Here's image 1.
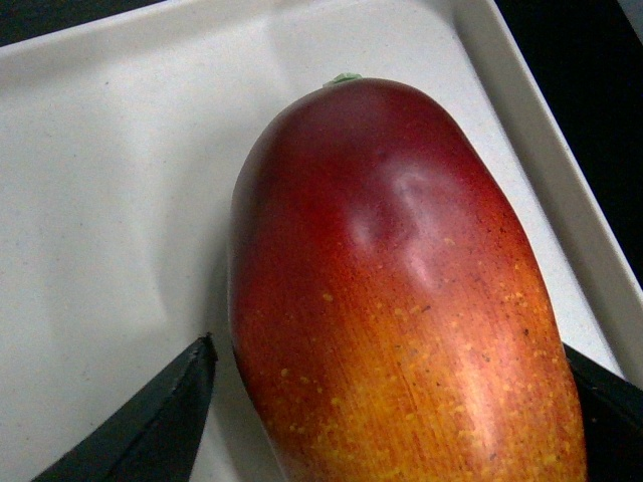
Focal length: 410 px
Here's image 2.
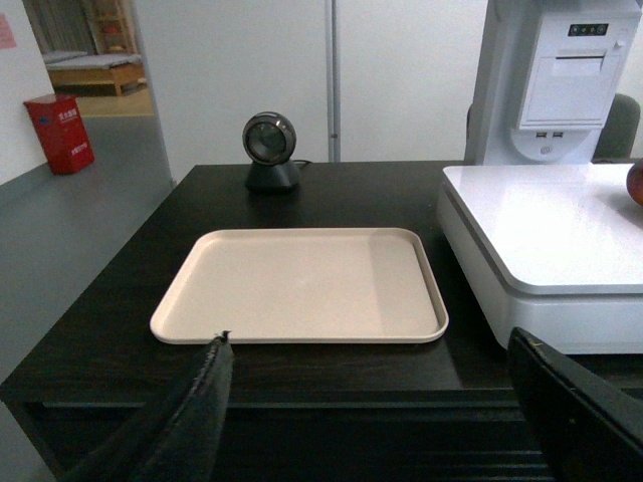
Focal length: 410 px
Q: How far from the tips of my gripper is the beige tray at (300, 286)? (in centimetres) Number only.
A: 38.6
